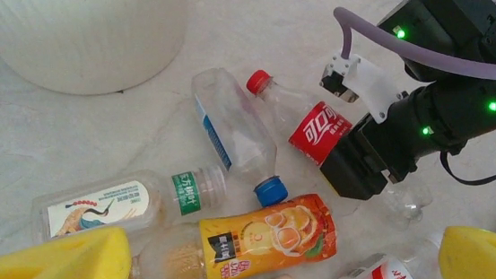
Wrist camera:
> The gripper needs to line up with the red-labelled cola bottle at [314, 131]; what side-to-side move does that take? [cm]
Right 3.4 centimeters
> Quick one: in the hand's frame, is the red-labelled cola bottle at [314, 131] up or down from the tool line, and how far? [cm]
Down 10.9 centimeters
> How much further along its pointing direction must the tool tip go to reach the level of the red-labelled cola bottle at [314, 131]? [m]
Approx. 0.259 meters
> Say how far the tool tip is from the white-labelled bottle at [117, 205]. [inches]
Approx. 10.0 inches
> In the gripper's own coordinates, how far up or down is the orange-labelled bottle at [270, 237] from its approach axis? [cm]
Down 16.6 centimeters
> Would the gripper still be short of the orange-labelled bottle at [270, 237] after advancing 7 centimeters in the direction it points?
Yes
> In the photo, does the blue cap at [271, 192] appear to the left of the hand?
Yes
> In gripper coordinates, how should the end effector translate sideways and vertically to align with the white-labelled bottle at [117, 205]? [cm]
Left 14.1 centimeters, down 13.1 centimeters
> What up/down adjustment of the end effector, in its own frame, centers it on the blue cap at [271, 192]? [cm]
Down 15.7 centimeters
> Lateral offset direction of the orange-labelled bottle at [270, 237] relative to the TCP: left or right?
Left
